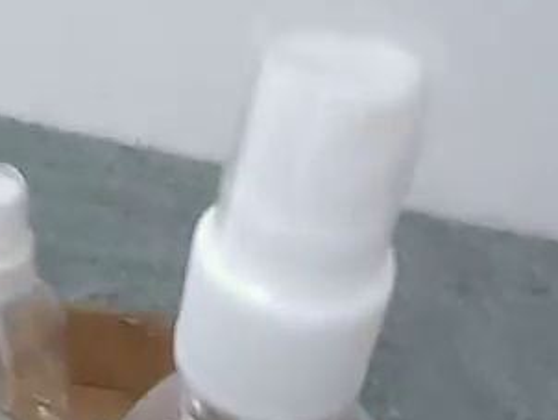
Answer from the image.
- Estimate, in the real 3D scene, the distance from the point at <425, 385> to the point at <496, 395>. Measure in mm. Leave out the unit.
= 34
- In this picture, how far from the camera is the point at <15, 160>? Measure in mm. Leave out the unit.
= 455
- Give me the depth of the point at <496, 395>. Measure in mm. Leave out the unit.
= 388
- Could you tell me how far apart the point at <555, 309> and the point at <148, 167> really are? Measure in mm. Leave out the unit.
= 231
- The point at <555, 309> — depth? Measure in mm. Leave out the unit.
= 433
